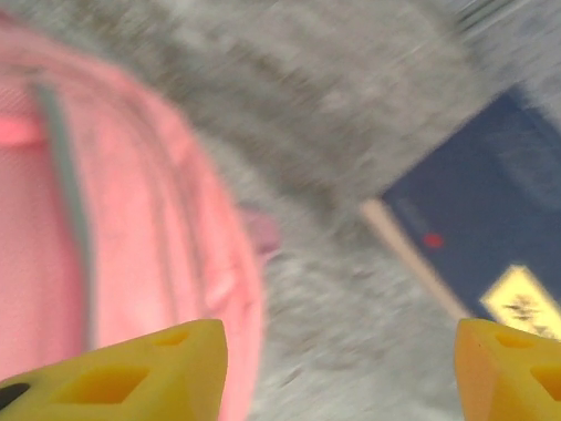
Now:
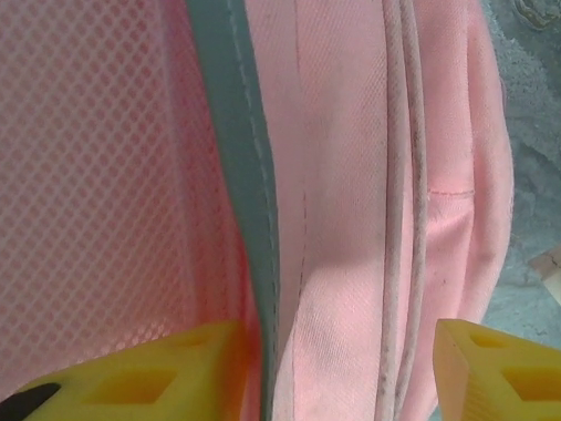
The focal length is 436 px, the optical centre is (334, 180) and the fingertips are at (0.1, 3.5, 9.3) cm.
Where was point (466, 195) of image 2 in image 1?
[231, 270]
